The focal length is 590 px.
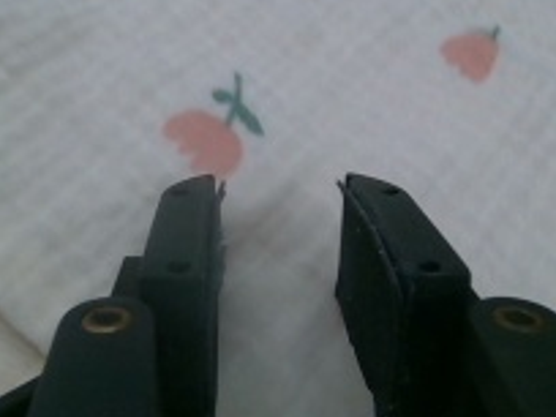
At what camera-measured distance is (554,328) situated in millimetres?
70

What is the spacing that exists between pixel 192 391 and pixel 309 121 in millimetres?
76

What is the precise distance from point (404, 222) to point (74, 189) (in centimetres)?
7.0

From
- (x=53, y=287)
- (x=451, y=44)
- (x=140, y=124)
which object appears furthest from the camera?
(x=451, y=44)

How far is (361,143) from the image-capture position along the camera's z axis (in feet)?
0.44

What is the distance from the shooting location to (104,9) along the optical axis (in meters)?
0.14

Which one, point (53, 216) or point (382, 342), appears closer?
point (382, 342)

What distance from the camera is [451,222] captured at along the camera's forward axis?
0.13 m

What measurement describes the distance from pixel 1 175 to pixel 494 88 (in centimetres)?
12.8

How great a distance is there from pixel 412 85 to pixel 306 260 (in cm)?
6.8

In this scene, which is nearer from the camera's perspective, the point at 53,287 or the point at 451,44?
the point at 53,287

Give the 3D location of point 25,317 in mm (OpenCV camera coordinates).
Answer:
(-47, 20, 106)

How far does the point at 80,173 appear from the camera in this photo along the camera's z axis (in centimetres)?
12.2

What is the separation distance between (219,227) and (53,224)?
4.1cm

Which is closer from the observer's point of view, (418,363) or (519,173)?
(418,363)

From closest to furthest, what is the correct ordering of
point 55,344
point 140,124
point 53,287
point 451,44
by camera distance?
point 55,344 < point 53,287 < point 140,124 < point 451,44

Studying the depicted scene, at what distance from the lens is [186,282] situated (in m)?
0.07

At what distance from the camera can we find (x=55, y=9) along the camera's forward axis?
0.458 feet

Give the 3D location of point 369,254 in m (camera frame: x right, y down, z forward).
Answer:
(0.013, 0.006, 0.085)

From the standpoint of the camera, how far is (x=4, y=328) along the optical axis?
0.10 m

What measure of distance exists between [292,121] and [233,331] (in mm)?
54

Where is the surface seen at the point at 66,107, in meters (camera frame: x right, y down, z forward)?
(-0.047, -0.023, 0.128)

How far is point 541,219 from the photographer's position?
0.14 meters
